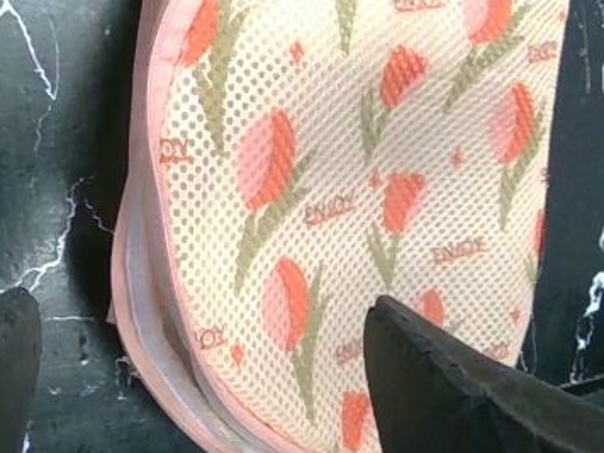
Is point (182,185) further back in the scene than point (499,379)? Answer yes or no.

Yes.

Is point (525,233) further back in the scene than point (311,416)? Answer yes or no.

Yes.

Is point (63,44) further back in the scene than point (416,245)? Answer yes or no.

No.

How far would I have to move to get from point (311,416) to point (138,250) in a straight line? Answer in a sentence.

Point (311,416) and point (138,250) are 8.4 cm apart.

